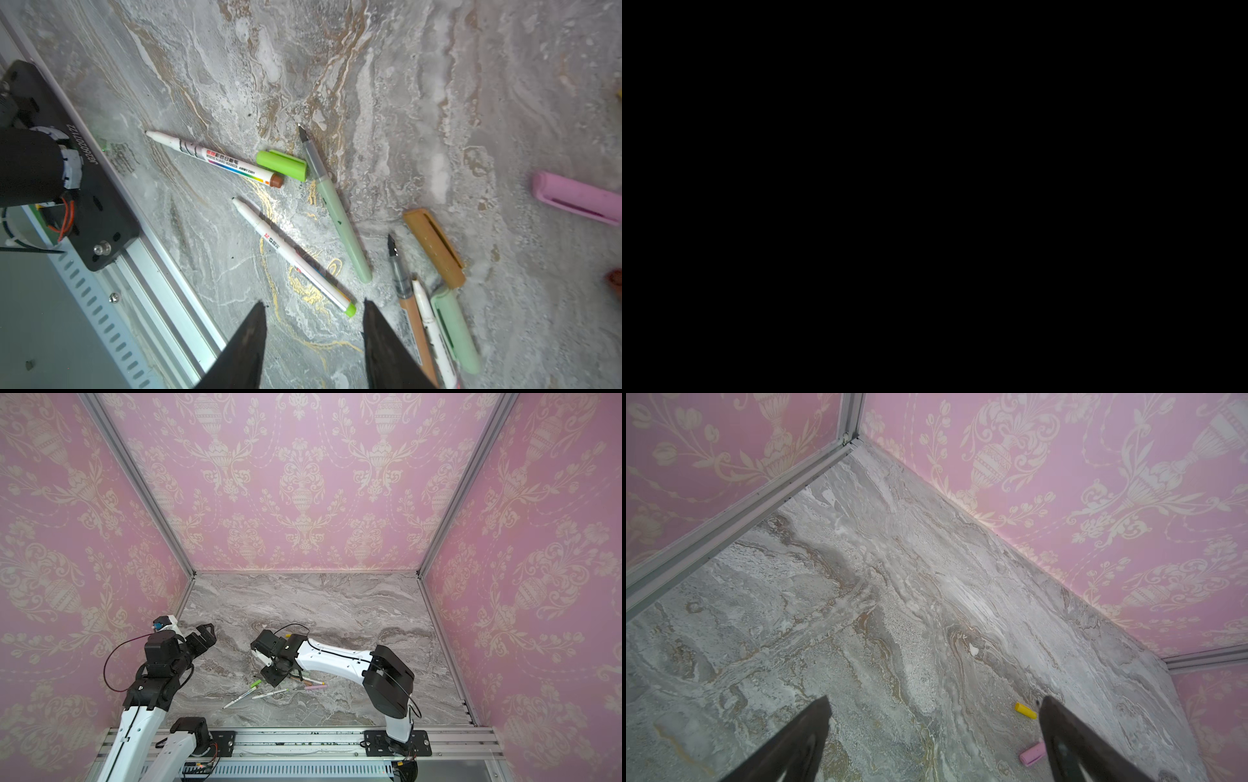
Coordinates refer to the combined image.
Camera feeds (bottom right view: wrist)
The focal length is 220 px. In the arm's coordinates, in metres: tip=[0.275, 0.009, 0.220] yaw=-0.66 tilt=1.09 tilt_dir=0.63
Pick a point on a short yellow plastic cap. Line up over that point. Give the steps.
Short yellow plastic cap: pixel (1025, 711)
Spot straight below the gripper: (845, 721)
Offset right in the image ≈ 0.283 m
Offset up in the image ≈ 0.016 m
Image right, in the arm's axes = (cos(yaw), sin(yaw)) = (cos(-0.66), sin(-0.66)) = (0.790, -0.613)
Image up, in the arm's axes = (-sin(yaw), cos(yaw)) = (0.613, 0.790)
Move = offset right × image right + offset up × image up = 0.283 × (0.790, -0.613) + 0.016 × (0.613, 0.790) = (0.233, -0.161) m
Goal = tip + move = (0.275, 0.009) + (0.233, -0.161) = (0.508, -0.152) m
Distance to move = √(0.233² + (-0.161)²) = 0.283 m
Lined up before moving (within 0.02 m)? 0.283 ≥ 0.02, so no
